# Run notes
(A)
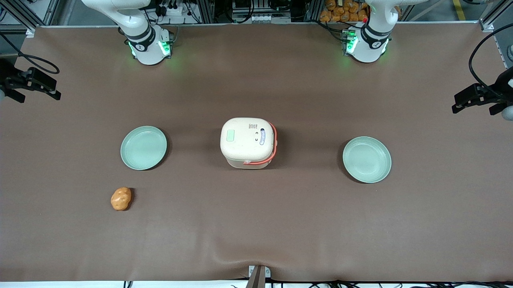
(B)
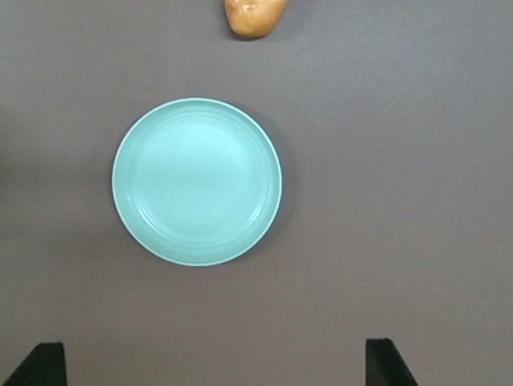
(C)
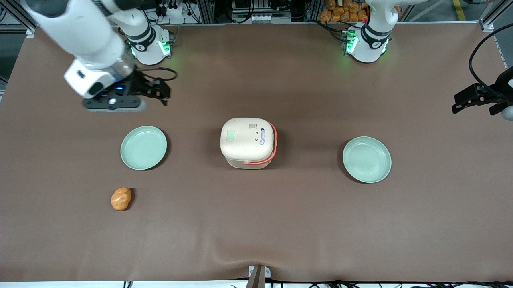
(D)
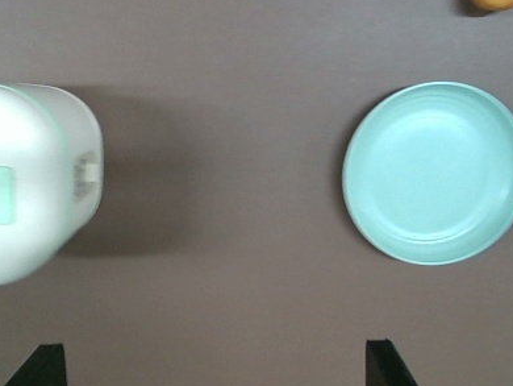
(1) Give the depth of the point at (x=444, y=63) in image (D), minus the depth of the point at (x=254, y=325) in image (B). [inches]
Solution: -4.3
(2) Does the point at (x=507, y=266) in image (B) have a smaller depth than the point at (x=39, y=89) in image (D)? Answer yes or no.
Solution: No
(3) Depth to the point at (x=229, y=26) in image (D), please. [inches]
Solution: 20.8
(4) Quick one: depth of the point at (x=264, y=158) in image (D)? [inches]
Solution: 22.0
